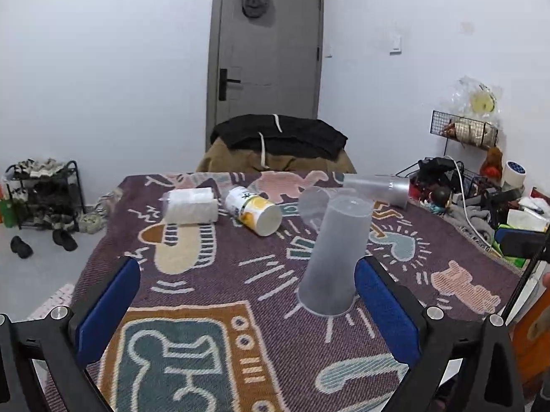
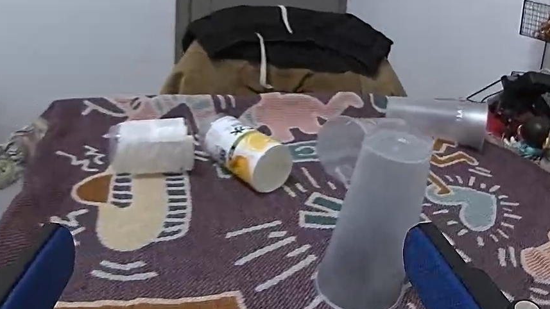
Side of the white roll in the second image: left.
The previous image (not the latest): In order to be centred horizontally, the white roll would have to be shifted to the right.
